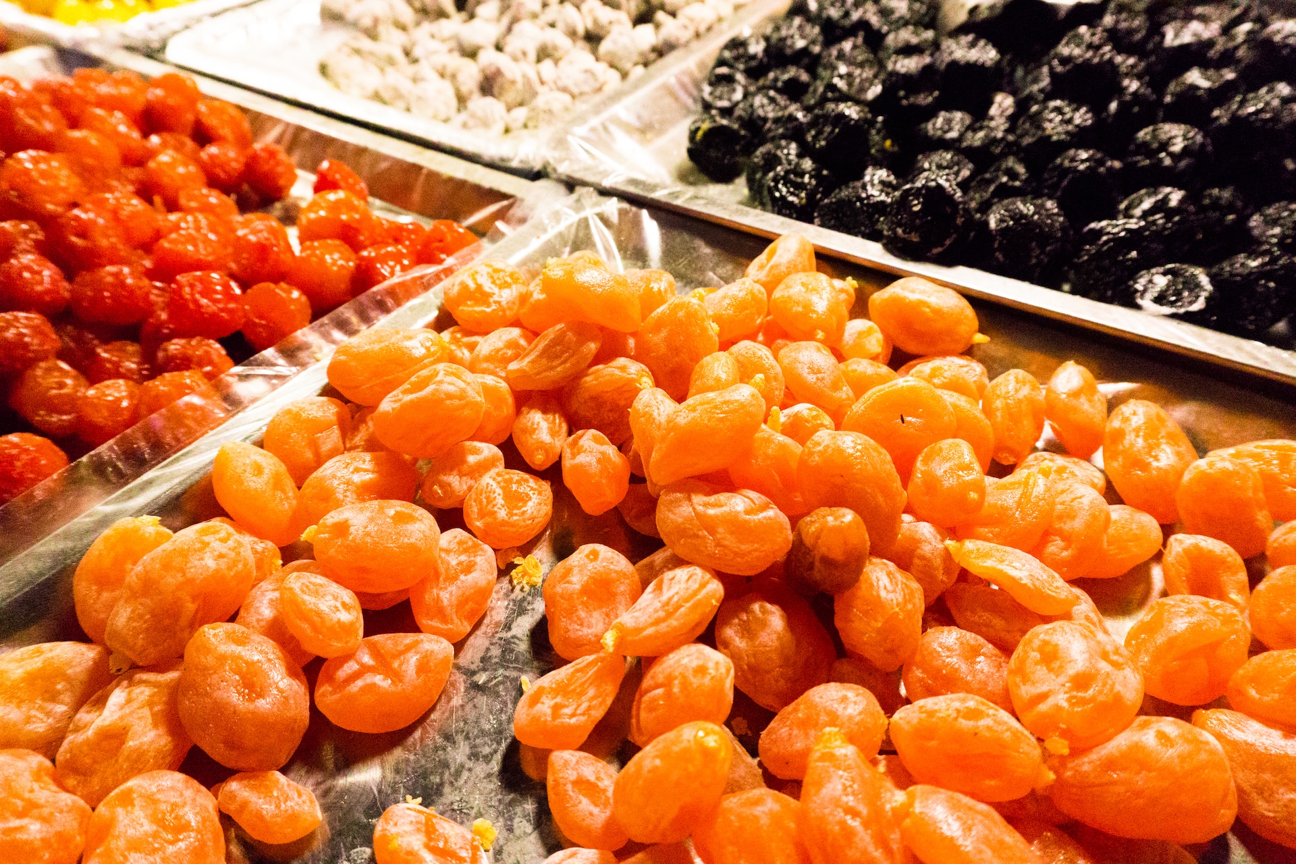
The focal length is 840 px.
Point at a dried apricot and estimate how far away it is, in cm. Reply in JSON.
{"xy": [384, 682], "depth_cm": 21.6}
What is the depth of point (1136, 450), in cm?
25.6
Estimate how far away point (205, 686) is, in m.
0.20
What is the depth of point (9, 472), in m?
0.25
